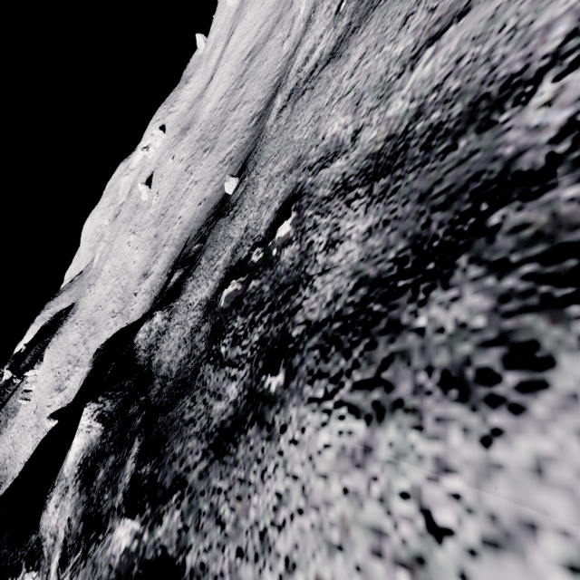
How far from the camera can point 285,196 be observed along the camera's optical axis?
1.80 metres

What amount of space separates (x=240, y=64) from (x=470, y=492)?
49265mm

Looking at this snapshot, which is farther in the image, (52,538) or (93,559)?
(52,538)

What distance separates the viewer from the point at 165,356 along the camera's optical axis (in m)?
2.62

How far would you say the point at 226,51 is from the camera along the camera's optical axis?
152 feet

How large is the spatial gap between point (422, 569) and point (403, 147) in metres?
1.16

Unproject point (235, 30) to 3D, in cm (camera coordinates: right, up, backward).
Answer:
(-865, 4096, -4575)

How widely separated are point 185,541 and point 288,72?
4.26 metres

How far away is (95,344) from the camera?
159ft

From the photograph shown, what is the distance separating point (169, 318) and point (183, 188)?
41.0 meters

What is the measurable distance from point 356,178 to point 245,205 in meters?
1.64

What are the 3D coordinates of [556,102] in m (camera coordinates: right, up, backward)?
(0.57, 0.40, -0.62)

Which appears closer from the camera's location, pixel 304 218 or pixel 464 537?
pixel 464 537

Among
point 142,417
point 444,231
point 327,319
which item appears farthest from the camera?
point 142,417

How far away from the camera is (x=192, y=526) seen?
1.07 m

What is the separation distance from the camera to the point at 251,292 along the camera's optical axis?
5.41 feet

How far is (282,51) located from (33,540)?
35.0 meters

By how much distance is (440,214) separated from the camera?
771mm

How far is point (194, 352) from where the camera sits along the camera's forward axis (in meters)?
2.03

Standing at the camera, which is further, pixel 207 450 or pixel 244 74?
pixel 244 74

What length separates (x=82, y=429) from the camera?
9.90 feet

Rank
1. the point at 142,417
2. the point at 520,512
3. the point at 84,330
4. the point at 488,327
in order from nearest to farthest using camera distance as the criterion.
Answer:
the point at 520,512 → the point at 488,327 → the point at 142,417 → the point at 84,330

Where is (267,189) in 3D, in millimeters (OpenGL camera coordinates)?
(-172, 778, -2252)
